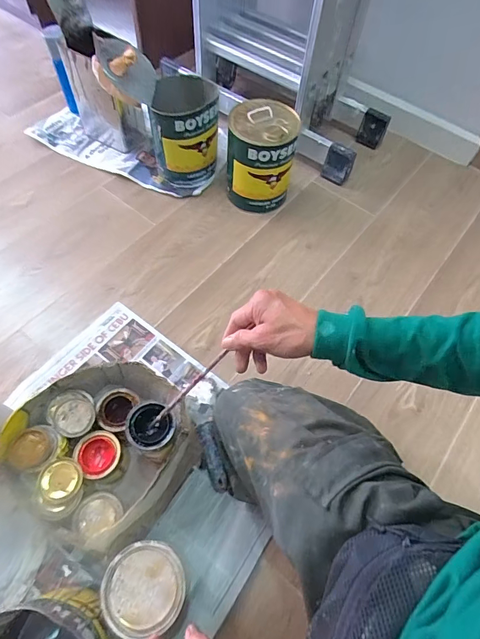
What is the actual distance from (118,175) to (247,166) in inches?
14.84

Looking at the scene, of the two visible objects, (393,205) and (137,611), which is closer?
(137,611)

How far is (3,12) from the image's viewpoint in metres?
1.39

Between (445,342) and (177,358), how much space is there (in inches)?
21.05

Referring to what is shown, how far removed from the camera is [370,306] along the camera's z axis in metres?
0.89

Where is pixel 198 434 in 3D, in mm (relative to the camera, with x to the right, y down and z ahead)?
(-76, 210, 701)

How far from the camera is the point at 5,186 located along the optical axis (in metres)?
0.98

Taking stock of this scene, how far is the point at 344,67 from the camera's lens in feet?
3.46

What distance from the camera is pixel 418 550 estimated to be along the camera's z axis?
35.1cm

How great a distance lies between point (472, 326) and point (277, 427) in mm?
284

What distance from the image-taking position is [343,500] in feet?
1.40

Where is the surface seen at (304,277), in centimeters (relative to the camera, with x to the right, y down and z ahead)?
(15.3, -9.8, 90.3)

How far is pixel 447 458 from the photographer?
27.89 inches

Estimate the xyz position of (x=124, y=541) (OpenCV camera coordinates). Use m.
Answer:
(-0.173, 0.334, 0.573)

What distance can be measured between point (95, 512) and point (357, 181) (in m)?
1.00

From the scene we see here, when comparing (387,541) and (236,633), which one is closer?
(387,541)

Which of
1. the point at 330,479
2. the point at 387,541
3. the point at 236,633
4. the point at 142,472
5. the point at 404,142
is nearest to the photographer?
the point at 387,541

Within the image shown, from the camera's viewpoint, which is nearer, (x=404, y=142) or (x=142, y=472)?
(x=142, y=472)

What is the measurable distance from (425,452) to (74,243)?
0.88m

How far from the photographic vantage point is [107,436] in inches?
24.82

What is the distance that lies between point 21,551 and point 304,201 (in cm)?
95.3

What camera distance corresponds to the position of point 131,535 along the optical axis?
60.0 centimetres

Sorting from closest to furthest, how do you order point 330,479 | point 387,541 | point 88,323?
point 387,541
point 330,479
point 88,323
